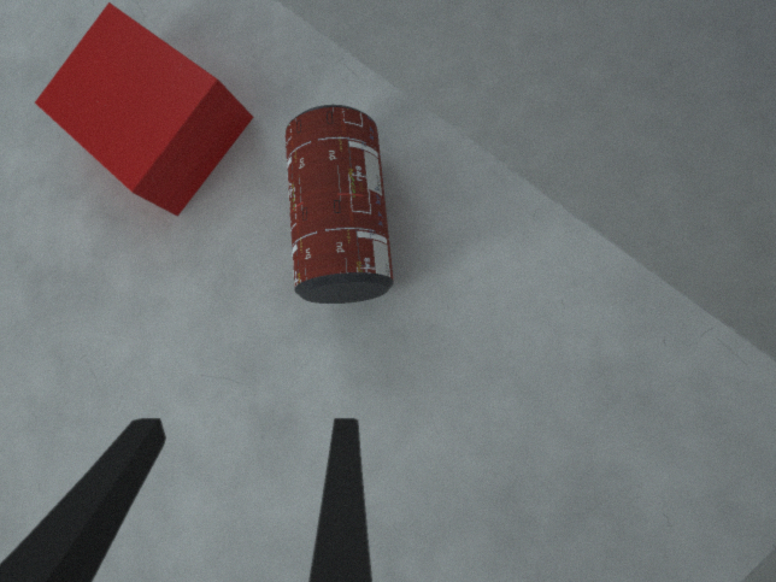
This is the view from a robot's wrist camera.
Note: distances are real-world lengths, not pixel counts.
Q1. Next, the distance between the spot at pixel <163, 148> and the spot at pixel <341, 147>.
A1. 14.9 centimetres.

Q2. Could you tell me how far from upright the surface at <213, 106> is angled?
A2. 0°.

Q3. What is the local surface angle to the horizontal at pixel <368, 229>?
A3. 52°.

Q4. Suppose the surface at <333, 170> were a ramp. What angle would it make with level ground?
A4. 17°.

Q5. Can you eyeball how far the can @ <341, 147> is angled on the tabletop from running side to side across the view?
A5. 84°.

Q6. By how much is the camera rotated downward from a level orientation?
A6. 71°.

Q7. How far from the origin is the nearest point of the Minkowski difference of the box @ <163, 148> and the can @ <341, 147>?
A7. 7.2 centimetres.

